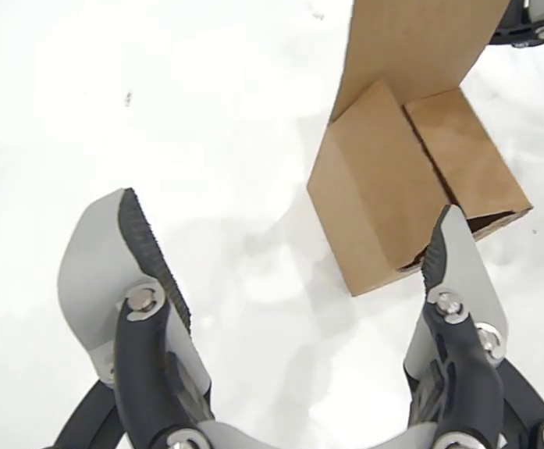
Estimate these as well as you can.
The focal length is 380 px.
[request] Let me know the depth of the point at (245, 192). Report lengths in m. Leave out the unit.
[reply] 0.251
[request] Let me know the depth of the point at (251, 179). Report lengths in m. Leave out the unit.
[reply] 0.253
[request] Let me know the depth of the point at (292, 86). Report lengths in m. Leave out the unit.
[reply] 0.275
[request] Let me know the depth of the point at (154, 204). Report lengths in m. Leave out the unit.
[reply] 0.244
